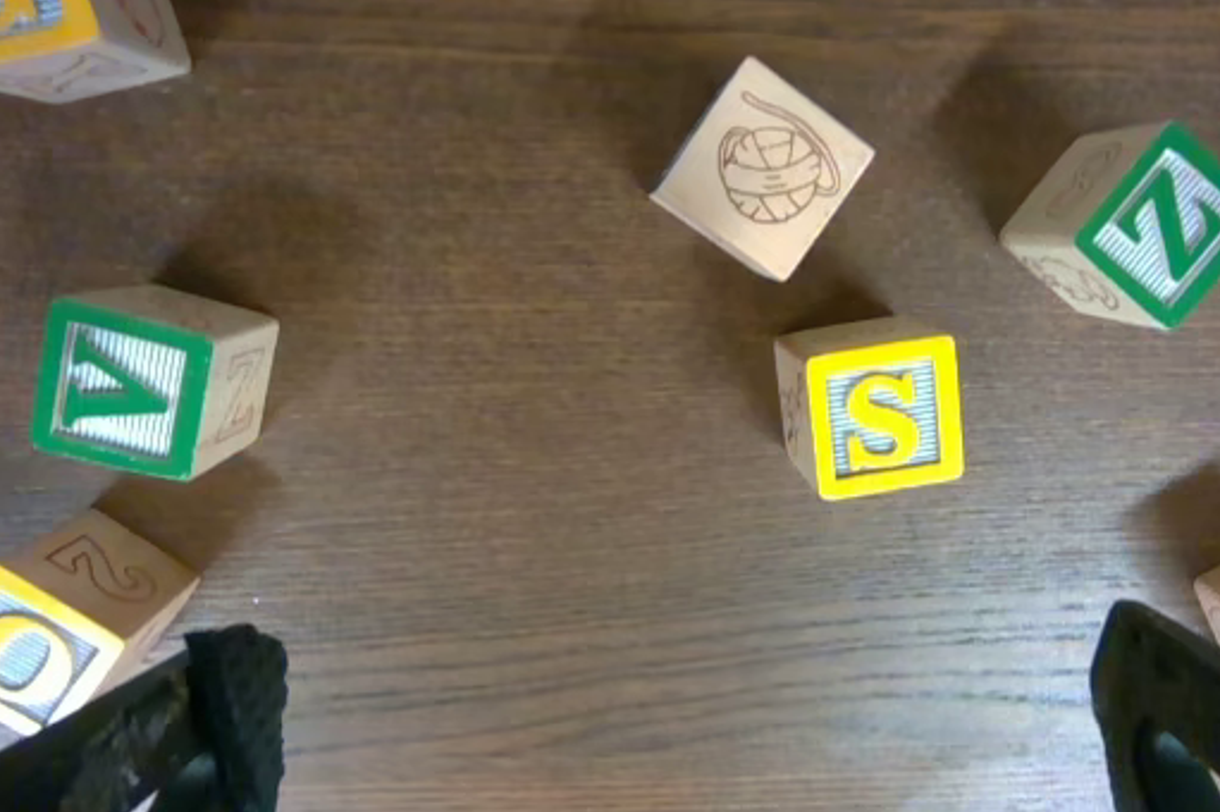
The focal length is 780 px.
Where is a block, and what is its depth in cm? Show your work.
Location: (767, 170)
Edge pixels: (715, 241), (811, 104)
Size in the image = sqrt((811 - 715)^2 + (241 - 104)^2) = 167 px
Physical size ≈ 3.1 cm
Distance = focal length * physical size / size in the image = 780 * 3.1 / 167 = 14.5 cm
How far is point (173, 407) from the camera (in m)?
0.15
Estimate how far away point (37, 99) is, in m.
0.16
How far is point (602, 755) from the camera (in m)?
0.20
